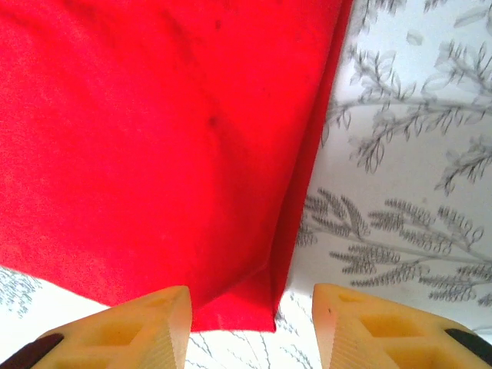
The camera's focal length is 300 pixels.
Question: My fingers vs the red cloth seen at [161, 122]: how far apart, left to right? Report lengths in centimeters. Roughly is fine. Say it as you would aloud.
Answer: left four centimetres

Question: In the wrist-mounted camera's picture, how far above or below the tool's aim does the red cloth seen at [161, 122] appear? Report lengths in centimeters. Roughly is fine. Say it as you would aloud.
Answer: up four centimetres

Question: What advance is still needed to bring the fingertips level with the red cloth seen at [161, 122]? Report lengths in centimeters. Roughly is fine. Say it as you would aloud.
Answer: five centimetres

